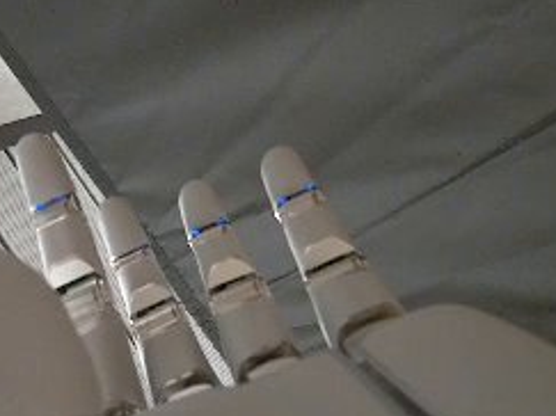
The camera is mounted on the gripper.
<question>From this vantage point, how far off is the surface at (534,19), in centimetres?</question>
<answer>48.0 centimetres</answer>
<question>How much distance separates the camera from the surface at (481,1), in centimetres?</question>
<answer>48.9 centimetres</answer>
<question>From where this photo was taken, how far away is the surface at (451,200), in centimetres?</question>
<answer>55.4 centimetres</answer>
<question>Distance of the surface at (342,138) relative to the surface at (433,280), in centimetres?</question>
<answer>16.7 centimetres</answer>
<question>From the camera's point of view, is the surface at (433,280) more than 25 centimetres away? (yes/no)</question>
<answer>Yes</answer>
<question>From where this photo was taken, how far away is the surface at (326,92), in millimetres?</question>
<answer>566 millimetres</answer>
